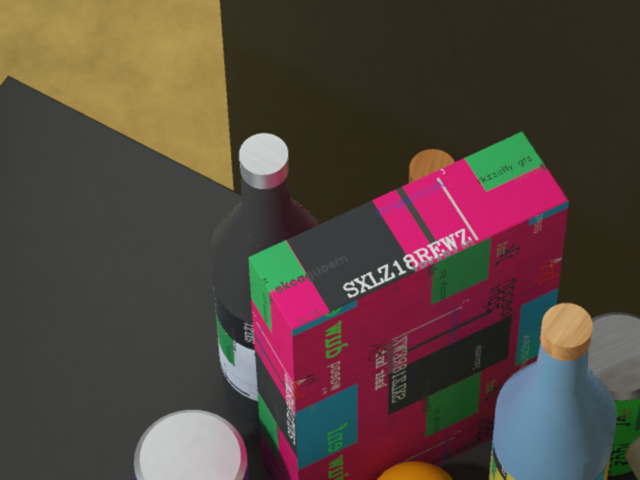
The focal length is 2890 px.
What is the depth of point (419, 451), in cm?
196.9
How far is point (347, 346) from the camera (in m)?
1.78
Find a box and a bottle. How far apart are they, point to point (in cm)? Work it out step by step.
Box: pixel (405, 317), depth ≈ 179.3 cm
Bottle: pixel (555, 409), depth ≈ 176.9 cm
Difference in the image plane ≈ 10.7 cm
Depth difference = 179.3 - 176.9 = 2.4 cm
Straight-line distance = sqrt(difference in the image plane^2 + depth difference^2) = sqrt(10.7^2 + 2.4^2) = 11.0 cm
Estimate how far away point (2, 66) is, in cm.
305.7
